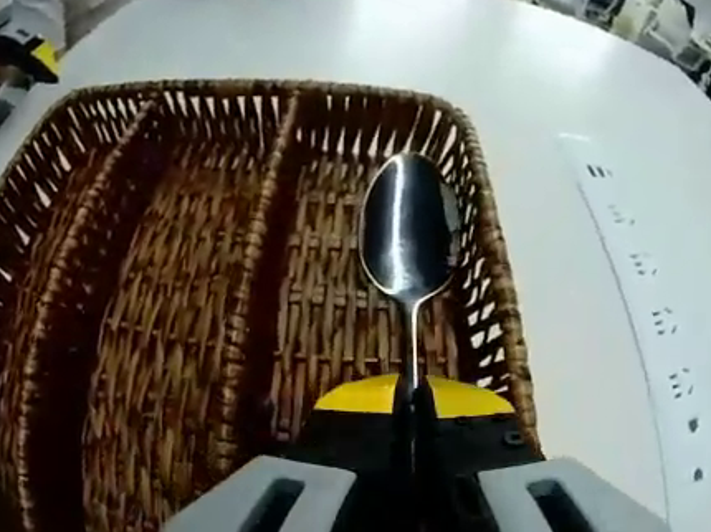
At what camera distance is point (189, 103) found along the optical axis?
16.4 cm

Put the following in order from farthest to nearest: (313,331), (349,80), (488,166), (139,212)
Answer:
(349,80), (488,166), (139,212), (313,331)

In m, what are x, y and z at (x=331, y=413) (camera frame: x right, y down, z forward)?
(-0.008, 0.041, 0.091)

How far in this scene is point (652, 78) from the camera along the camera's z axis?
36.8 cm

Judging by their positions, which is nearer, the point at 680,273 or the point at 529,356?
the point at 529,356

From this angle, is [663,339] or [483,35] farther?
[483,35]

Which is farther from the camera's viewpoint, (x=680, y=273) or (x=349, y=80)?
(x=349, y=80)

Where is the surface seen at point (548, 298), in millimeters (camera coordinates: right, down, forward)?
(99, 19, 162)

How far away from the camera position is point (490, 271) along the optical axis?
0.374 feet

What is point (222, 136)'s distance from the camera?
0.609 ft

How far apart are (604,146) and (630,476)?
26.4 centimetres

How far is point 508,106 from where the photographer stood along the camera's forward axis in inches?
9.84

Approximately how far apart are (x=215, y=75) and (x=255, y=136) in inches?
4.86

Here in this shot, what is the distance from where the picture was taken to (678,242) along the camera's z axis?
18.7cm

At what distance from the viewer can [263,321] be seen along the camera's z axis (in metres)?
0.128

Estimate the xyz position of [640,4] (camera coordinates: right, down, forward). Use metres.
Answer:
(2.395, -2.229, 1.589)

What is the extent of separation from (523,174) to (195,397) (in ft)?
0.740

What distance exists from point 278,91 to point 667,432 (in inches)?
10.99

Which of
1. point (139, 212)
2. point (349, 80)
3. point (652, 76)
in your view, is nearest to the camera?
point (139, 212)

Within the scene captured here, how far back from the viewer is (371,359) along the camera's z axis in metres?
0.138

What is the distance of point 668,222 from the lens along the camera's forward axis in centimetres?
19.6

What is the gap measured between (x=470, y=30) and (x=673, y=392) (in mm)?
418

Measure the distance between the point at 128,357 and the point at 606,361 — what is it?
0.230 m
